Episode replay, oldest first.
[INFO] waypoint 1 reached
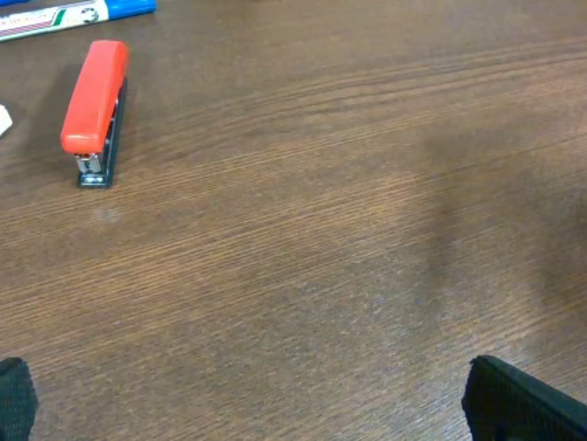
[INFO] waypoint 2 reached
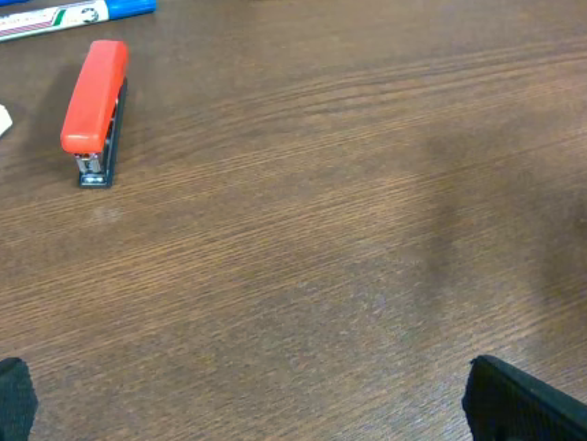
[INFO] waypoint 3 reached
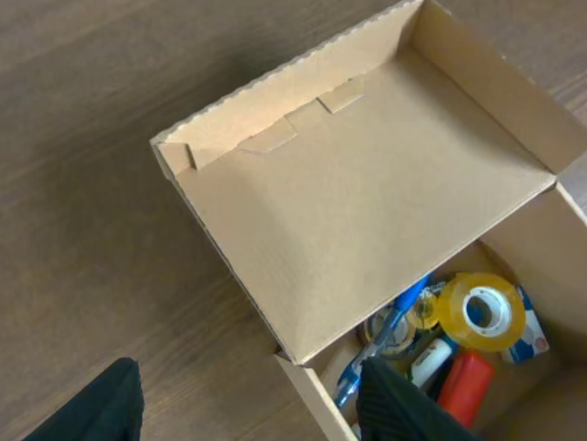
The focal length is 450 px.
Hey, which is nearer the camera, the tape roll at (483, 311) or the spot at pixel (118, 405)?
The spot at pixel (118, 405).

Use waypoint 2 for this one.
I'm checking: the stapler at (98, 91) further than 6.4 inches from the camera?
Yep.

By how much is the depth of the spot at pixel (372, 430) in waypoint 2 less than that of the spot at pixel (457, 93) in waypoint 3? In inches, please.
4.2 inches.

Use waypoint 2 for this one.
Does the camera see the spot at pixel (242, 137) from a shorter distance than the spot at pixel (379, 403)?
Nope.

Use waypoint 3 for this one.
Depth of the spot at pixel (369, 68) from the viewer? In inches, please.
11.9 inches.

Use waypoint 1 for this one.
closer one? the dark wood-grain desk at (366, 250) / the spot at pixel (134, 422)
The spot at pixel (134, 422).

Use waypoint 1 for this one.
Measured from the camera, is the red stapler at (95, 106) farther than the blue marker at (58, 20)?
Nope.

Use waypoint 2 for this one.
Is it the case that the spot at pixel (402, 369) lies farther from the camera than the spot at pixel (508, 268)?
Nope.

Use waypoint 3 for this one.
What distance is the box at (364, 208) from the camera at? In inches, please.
10.5 inches.

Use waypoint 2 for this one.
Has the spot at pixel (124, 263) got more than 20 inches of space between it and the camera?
Nope.

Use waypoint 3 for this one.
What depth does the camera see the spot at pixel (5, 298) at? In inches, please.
11.8 inches.

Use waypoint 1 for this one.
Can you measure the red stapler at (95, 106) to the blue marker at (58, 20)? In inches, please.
5.3 inches.

